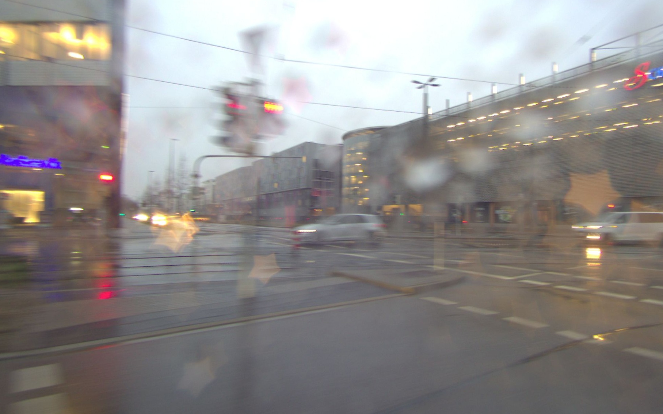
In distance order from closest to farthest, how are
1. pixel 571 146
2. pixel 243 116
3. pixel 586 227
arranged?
1. pixel 243 116
2. pixel 586 227
3. pixel 571 146

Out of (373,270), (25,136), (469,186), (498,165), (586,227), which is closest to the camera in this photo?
(373,270)

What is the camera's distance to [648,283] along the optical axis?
24.3 ft

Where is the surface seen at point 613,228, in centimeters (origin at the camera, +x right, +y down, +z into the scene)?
(1628, 119, 2049)

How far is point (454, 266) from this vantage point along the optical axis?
30.4 feet

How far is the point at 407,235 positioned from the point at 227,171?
57.8 ft

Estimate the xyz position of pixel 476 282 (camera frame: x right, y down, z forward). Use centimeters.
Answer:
(305, 152, 750)

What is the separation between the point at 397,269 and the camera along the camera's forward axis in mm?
8216

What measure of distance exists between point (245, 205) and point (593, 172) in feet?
194

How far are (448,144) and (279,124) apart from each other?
72.9 m

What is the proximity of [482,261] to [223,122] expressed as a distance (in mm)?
8410

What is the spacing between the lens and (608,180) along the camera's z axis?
4898 cm

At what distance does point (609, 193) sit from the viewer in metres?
48.7

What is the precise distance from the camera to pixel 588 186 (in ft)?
167

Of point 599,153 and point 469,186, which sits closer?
point 599,153

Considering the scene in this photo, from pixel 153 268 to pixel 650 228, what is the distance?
25.4 meters

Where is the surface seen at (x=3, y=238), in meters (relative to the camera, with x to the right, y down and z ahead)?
(-14.36, 1.34, 16.01)

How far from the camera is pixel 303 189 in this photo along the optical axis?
39.4ft

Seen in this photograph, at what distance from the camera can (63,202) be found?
32.0 metres

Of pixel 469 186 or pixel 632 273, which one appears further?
pixel 469 186

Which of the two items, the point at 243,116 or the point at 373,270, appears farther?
the point at 373,270

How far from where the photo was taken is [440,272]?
796 centimetres

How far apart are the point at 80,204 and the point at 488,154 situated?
61452 millimetres
